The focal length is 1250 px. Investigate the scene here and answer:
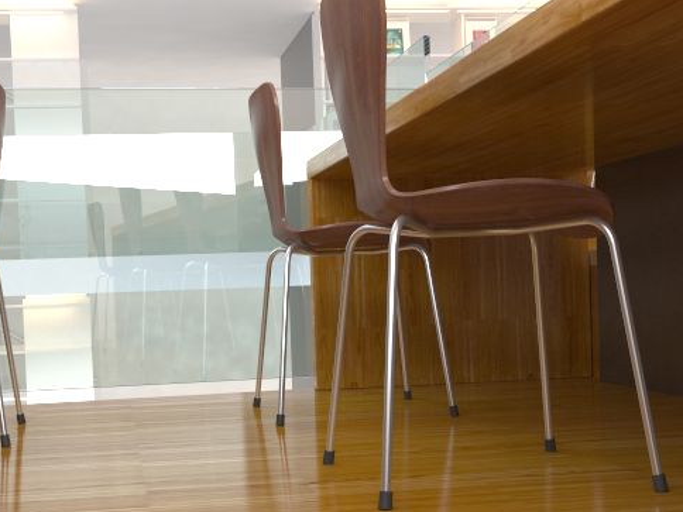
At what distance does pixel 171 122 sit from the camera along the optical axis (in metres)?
3.26

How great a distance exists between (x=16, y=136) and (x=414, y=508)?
6.42 ft

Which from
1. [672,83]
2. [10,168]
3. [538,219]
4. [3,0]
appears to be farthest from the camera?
[3,0]

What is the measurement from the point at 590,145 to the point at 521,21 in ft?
3.85

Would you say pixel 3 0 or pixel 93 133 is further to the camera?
pixel 3 0

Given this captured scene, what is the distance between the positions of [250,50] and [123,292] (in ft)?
26.4

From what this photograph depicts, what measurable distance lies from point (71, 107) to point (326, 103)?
671 mm

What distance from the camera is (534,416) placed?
8.20 feet

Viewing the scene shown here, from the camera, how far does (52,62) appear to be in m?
8.91

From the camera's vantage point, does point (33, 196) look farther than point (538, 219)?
Yes

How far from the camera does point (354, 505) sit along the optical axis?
156cm

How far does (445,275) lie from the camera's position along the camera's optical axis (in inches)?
132

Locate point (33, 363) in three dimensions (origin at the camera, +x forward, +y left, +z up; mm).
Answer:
(3145, 783, -272)

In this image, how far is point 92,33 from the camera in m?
10.0

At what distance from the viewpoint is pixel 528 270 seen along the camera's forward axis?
3391mm

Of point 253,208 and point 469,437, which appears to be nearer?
point 469,437

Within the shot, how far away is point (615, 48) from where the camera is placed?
5.16 ft

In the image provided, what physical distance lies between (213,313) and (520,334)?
83 cm

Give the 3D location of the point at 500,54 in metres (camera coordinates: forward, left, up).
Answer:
(1.70, -0.21, 0.27)

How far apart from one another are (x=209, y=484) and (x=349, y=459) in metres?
0.29

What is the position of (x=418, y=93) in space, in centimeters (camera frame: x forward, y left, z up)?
(213, -13, 27)

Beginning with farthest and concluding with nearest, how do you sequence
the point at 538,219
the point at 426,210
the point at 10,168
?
1. the point at 10,168
2. the point at 538,219
3. the point at 426,210

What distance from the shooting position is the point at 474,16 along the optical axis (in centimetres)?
960
